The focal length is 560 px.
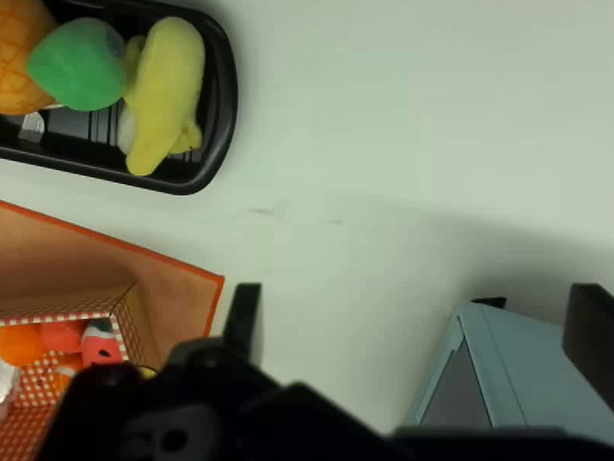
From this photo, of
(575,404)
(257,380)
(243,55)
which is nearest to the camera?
(257,380)

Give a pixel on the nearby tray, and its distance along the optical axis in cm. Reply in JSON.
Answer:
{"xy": [222, 101], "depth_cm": 45.8}

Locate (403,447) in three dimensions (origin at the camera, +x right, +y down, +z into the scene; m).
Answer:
(0.015, 0.034, 0.087)

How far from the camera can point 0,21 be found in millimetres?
405

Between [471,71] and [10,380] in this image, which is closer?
[471,71]

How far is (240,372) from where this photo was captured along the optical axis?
112 millimetres

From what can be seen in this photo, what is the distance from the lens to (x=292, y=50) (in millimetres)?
465

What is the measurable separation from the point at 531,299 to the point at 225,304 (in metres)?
0.293

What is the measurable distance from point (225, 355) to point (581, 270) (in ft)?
1.580

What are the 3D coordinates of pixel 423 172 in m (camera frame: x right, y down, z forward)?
(0.102, -0.050, 0.495)

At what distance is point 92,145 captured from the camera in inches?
19.89

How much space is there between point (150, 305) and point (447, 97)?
34.4 centimetres

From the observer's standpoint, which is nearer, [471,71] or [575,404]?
[575,404]

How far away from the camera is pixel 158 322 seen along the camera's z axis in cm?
57.0

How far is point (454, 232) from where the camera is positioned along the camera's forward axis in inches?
20.20

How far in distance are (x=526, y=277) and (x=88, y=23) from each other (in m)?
0.425

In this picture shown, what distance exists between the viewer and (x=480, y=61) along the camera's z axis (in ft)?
1.498

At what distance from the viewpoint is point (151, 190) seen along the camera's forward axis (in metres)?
0.498
